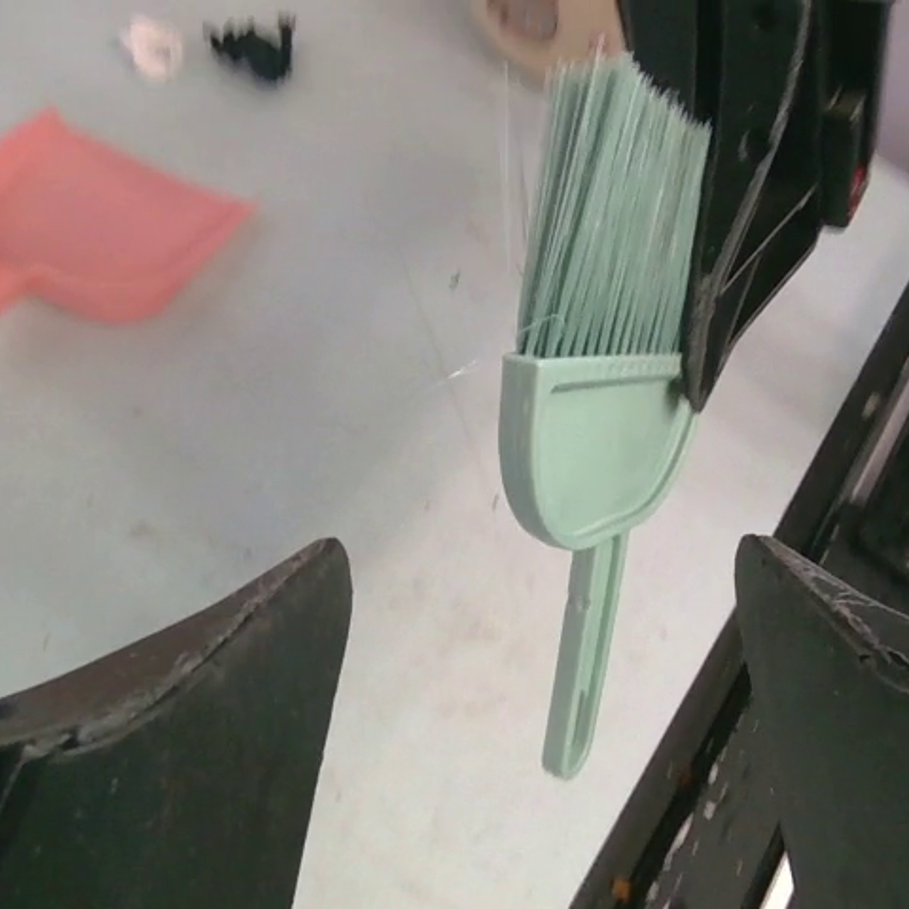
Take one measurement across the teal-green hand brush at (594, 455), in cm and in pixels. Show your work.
Actual size ≈ 19.2 cm
Edges: (578, 770), (616, 59)
Size in the image = √((616 - 578)² + (770 - 59)²) = 712 px
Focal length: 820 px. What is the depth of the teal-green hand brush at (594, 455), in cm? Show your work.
Distance = focal length · actual size / size in the image = 820 · 19.2 / 712 = 22.1 cm
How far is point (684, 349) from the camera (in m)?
0.247
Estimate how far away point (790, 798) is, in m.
0.114
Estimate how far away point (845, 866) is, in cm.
9.3
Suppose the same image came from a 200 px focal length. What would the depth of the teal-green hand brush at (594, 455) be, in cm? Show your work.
Distance = focal length · actual size / size in the image = 200 · 19.2 / 712 = 5.4 cm
